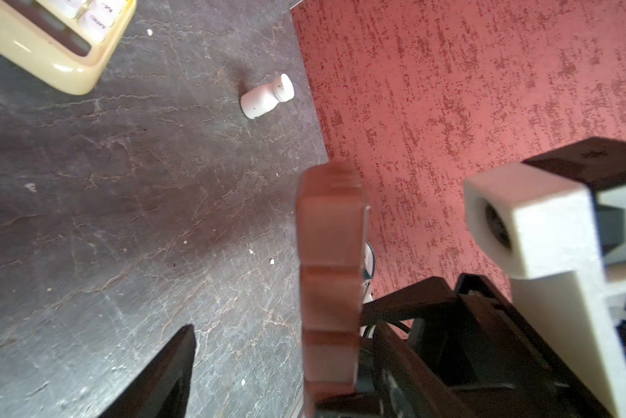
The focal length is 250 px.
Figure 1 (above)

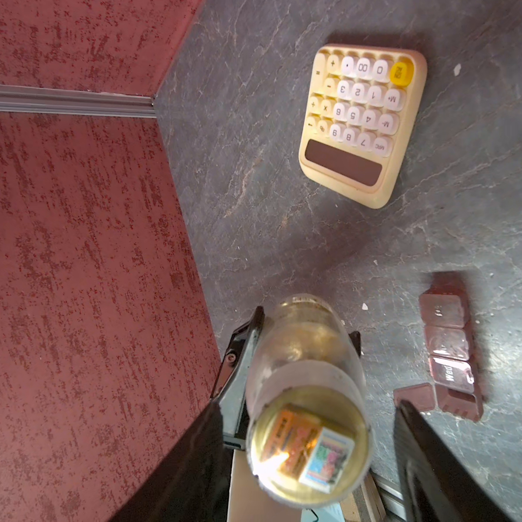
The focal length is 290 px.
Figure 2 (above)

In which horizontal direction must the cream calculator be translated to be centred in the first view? Right.
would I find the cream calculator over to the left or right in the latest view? Right.
